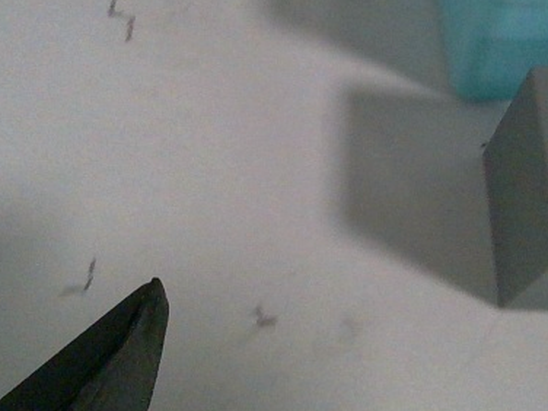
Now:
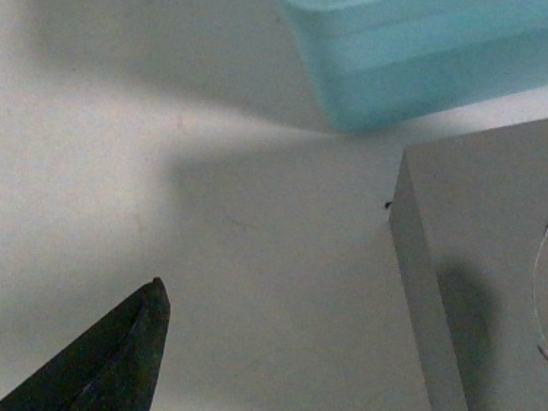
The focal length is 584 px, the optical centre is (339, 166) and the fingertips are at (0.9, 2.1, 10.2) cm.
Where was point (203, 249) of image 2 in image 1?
[364, 144]
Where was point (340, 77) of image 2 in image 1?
[491, 38]
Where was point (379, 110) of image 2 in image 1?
[496, 78]
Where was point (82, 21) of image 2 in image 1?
[303, 0]
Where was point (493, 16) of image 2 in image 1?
out of view
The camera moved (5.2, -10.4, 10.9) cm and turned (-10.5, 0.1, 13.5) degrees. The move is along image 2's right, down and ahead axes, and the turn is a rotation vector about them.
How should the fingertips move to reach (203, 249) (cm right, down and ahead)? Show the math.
Match in image 1: (364, 144)
Lens distortion: small
Corrected for the turn = (364, 144) rotated by (10.5, -0.1, -13.5) degrees = (345, 31)
Shift in y = 31 - 249 = -218 px
Pixels from centre = 31 - 166 = -135 px
Depth = (focal length * move down - pixels from centre * move ahead) / shift = (584 * (-10.4) - (-135) * 10.9) / (-218) = (-6073.6 - (-1471.5)) / (-218) = -4602.1 / (-218) = 21.1 cm
Right of the camera = (x - centre x) * depth / focal length = (203 - 339) * 21.1 / 584 = -4.9 cm
Down from the camera = (y - centre y) * depth / focal length = (249 - 166) * 21.1 / 584 = 3.0 cm
Offset = (right, down, depth) - fingertips = (-4.9, 3.0, 21.1) - (0.9, 2.1, 10.2) = (-5.8, 0.9, 10.9) cm
Between the fingers? no
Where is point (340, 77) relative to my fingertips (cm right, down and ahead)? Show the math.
Match in image 1: (491, 38)
Lens distortion: small
Corrected for the turn = (491, 38) rotated by (10.5, -0.1, -13.5) degrees = (450, -114)
Shift in y = -114 - 77 = -191 px
Pixels from centre = -114 - 166 = -280 px
Depth = (focal length * move down - pixels from centre * move ahead) / shift = (584 * (-10.4) - (-280) * 10.9) / (-191) = (-6073.6 - (-3052)) / (-191) = -3021.6 / (-191) = 15.8 cm
Right of the camera = (x - centre x) * depth / focal length = (340 - 339) * 15.8 / 584 = 0.0 cm
Down from the camera = (y - centre y) * depth / focal length = (77 - 166) * 15.8 / 584 = -2.4 cm
Offset = (right, down, depth) - fingertips = (0.0, -2.4, 15.8) - (0.9, 2.1, 10.2) = (-0.9, -4.5, 5.6) cm
Between the fingers? no
